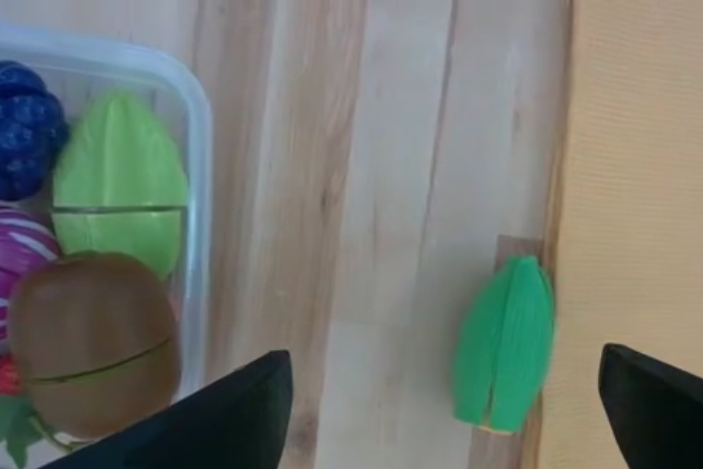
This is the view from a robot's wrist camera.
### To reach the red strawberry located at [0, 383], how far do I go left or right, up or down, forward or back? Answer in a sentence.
Using the gripper's own axes, the move from the fingertips to the red strawberry located at [0, 383] is 15.2 cm to the left, 3.8 cm down and 5.6 cm forward.

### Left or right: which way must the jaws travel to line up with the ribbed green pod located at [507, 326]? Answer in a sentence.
Aligning the TCP with the ribbed green pod located at [507, 326] requires a shift to the right.

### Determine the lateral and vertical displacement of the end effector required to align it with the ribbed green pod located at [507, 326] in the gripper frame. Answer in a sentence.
To line the gripper up with the ribbed green pod located at [507, 326] in its own frame, it should move 4.2 cm to the right and 4.6 cm down.

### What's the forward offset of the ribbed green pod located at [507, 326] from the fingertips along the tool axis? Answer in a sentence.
Counting only the direction the gripper points, the ribbed green pod located at [507, 326] is ahead of the jaw tips by 12.2 cm.

